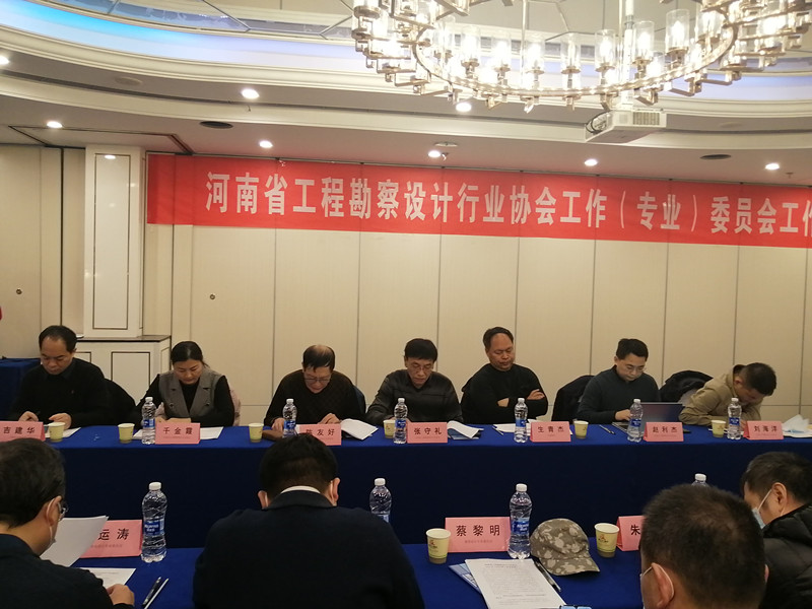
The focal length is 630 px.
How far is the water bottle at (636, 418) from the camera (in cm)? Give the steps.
Edges: (635, 398), (635, 442)
True size ~ 24.2 cm
Apparent size = 442 - 398 = 44 px
Depth = focal length * true size / apparent size = 630 * 24.2 / 44 = 346.5 cm
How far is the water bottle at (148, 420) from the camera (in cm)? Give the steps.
Edges: (149, 396), (148, 444)
True size ~ 24.3 cm
Apparent size = sqrt((149 - 148)**2 + (444 - 396)**2) = 48 px
Depth = focal length * true size / apparent size = 630 * 24.3 / 48 = 318.9 cm
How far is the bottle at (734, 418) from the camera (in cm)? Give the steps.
Edges: (735, 397), (734, 440)
True size ~ 24.6 cm
Apparent size = sqrt((735 - 734)**2 + (440 - 397)**2) = 43 px
Depth = focal length * true size / apparent size = 630 * 24.6 / 43 = 360.4 cm
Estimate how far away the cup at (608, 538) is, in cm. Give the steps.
Edges: (606, 522), (606, 557)
True size ~ 10.9 cm
Apparent size = 557 - 522 = 35 px
Depth = focal length * true size / apparent size = 630 * 10.9 / 35 = 196.2 cm
